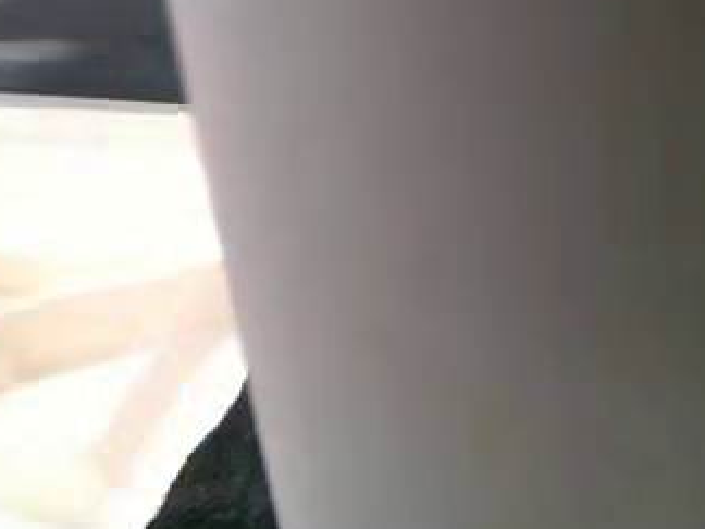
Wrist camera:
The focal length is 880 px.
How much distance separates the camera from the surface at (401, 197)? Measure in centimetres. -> It's 5.0 centimetres away.
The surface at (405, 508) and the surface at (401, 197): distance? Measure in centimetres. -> I'd say 2.4 centimetres.
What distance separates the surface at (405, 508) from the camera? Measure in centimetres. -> Maybe 6.2 centimetres.
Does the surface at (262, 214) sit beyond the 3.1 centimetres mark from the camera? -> Yes
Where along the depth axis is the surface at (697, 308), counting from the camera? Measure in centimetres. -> Estimated at 4.7 centimetres.
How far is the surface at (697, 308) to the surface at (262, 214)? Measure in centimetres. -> approx 2.8 centimetres
